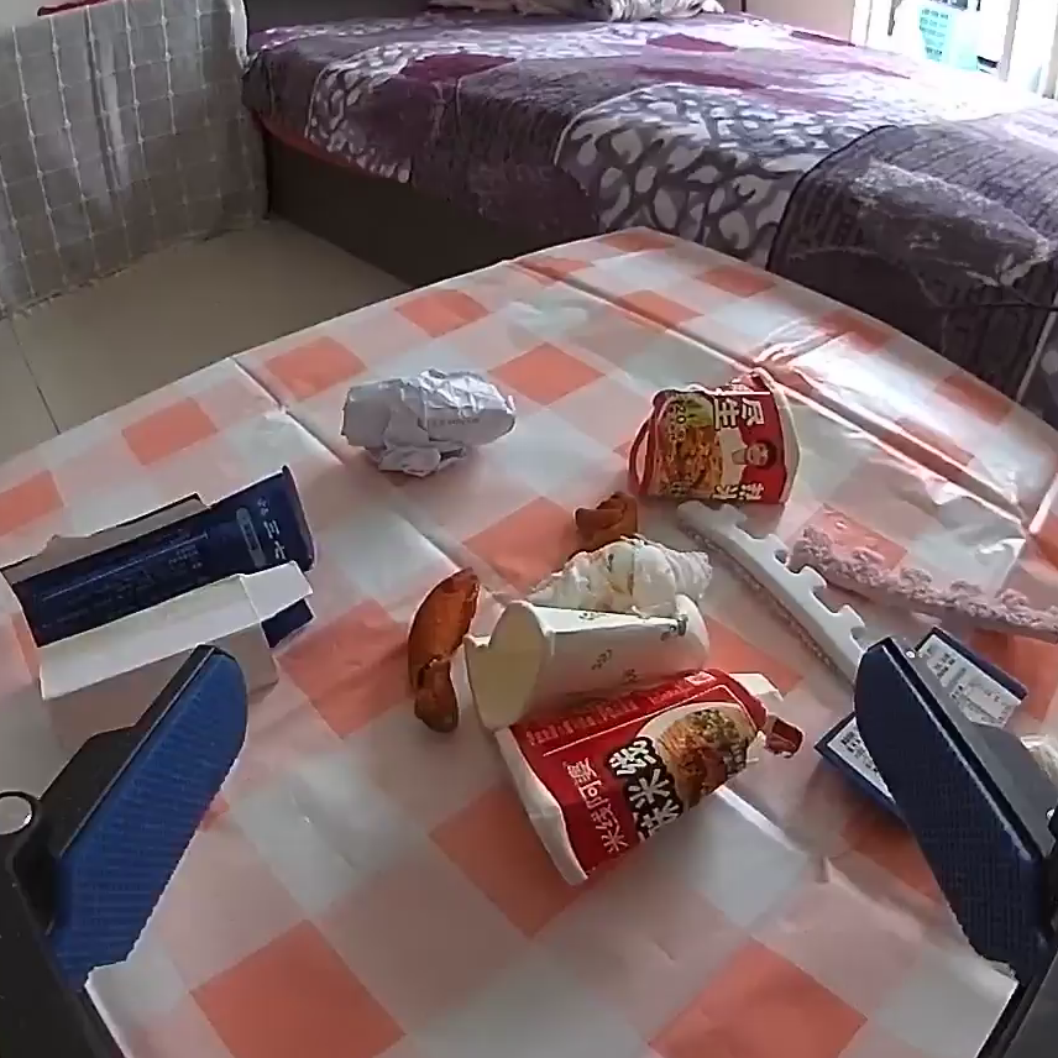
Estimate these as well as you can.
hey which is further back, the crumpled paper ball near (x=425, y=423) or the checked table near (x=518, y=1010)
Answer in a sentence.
Measured from the camera, the farther of the crumpled paper ball near (x=425, y=423) and the checked table near (x=518, y=1010) is the crumpled paper ball.
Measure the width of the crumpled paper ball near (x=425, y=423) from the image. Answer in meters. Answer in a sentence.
The crumpled paper ball near (x=425, y=423) measures 0.054m across.
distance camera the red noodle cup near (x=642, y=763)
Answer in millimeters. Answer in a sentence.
In camera coordinates, the red noodle cup near (x=642, y=763) has a depth of 235mm.
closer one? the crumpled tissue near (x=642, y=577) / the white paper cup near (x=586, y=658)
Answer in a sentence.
Comparing how far the crumpled tissue near (x=642, y=577) and the white paper cup near (x=586, y=658) are from the camera, the nearer is the white paper cup.
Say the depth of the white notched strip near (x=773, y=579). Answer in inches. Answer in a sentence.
The distance between the lens and the white notched strip near (x=773, y=579) is 13.7in.
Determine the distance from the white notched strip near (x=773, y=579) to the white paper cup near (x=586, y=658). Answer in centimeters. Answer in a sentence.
The distance separating the white notched strip near (x=773, y=579) and the white paper cup near (x=586, y=658) is roughly 13.6cm.
